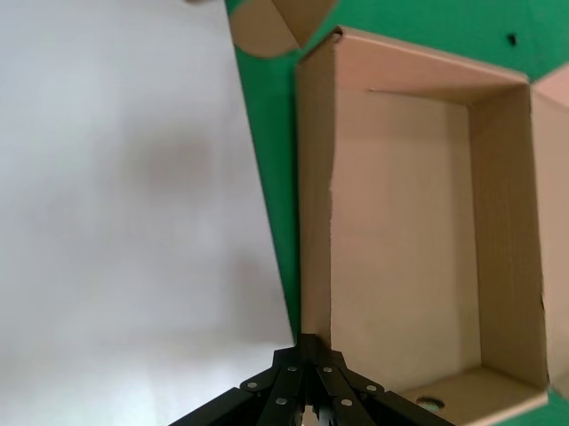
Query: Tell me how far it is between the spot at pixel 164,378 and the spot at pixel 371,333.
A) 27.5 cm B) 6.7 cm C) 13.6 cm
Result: C)
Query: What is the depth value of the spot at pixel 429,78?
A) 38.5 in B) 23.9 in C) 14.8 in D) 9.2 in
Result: D)
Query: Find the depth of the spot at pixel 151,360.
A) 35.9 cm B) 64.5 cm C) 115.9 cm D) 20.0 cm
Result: D)
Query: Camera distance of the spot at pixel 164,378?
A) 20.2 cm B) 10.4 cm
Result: A)
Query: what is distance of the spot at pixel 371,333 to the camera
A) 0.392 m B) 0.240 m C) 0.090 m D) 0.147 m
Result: B)
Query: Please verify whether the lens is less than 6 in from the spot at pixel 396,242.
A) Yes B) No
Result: B)
